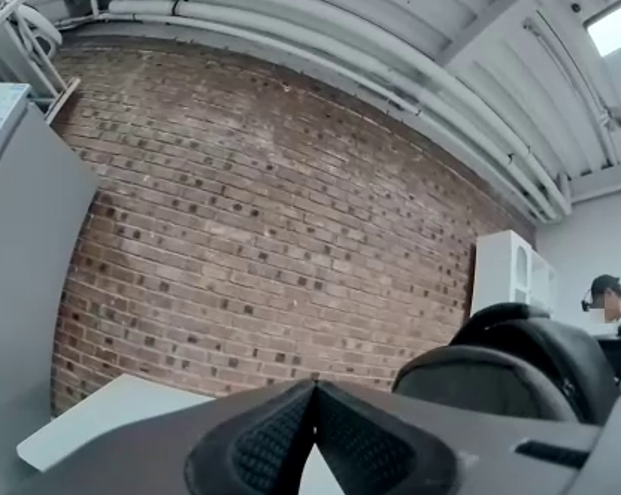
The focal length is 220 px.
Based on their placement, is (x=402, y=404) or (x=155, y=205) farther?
(x=155, y=205)

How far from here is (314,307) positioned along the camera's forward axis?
990 mm

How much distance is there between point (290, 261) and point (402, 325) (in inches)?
27.24

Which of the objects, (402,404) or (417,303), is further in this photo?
(417,303)

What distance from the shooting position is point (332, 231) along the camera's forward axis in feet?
3.560

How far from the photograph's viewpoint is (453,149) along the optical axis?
1.508 metres

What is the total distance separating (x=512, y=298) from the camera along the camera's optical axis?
3.318 feet

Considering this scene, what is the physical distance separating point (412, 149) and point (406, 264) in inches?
30.99

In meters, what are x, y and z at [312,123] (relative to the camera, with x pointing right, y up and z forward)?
(0.012, 0.691, 1.179)

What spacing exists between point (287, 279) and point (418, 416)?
0.933 m

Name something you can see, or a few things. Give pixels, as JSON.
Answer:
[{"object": "backpack", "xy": [512, 366]}]

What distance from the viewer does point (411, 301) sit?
1.156 meters

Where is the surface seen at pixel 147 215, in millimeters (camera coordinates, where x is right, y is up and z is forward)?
(-698, 150, 847)

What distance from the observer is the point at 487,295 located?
1.153 m

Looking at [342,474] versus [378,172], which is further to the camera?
[378,172]

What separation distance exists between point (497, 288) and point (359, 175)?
1060 millimetres

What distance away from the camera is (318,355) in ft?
3.126

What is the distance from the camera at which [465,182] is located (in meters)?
1.515
